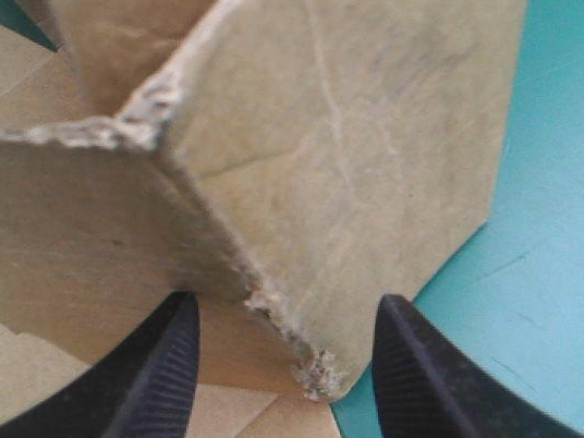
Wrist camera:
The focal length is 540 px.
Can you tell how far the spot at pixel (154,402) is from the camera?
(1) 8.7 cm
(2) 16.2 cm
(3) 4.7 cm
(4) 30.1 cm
1
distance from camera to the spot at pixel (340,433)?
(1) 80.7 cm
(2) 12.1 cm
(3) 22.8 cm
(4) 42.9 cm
3
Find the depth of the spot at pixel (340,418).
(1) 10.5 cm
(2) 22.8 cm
2
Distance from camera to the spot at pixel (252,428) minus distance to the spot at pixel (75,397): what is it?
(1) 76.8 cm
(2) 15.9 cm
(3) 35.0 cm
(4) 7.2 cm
2
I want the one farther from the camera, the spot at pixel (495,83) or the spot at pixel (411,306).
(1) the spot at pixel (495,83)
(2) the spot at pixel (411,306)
1
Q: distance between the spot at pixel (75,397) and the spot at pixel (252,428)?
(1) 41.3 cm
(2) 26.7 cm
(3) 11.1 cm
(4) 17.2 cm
4
